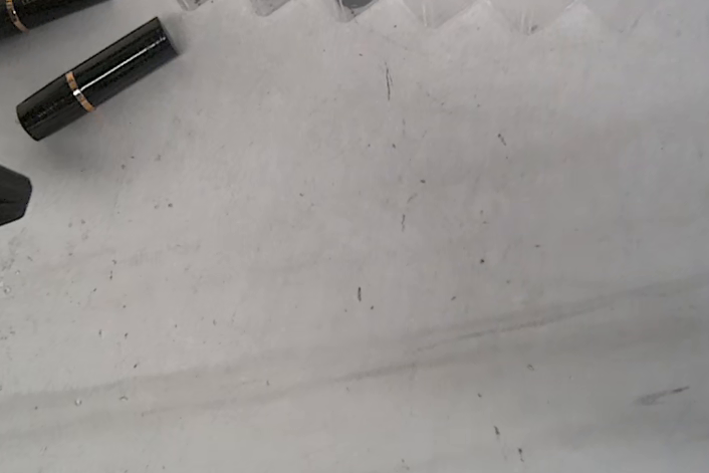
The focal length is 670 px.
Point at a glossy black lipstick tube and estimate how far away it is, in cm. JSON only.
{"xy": [141, 51], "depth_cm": 31.4}
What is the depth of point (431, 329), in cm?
25.4
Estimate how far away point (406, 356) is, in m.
0.253
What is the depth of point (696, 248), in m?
0.241
